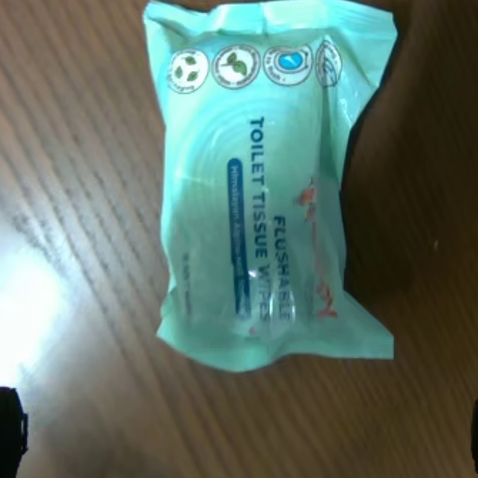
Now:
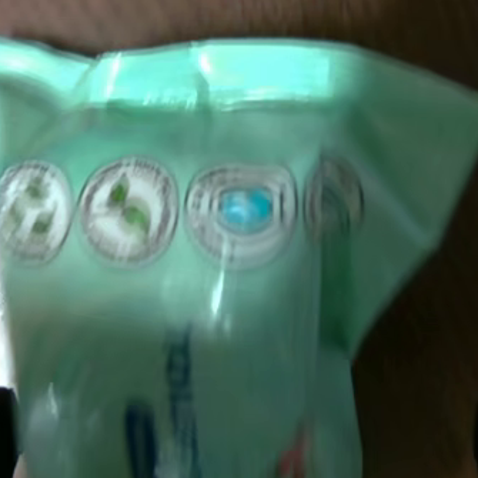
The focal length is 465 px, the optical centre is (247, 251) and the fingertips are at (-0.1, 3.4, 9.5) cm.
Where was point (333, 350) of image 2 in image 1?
[328, 176]
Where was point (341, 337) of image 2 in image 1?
[332, 165]
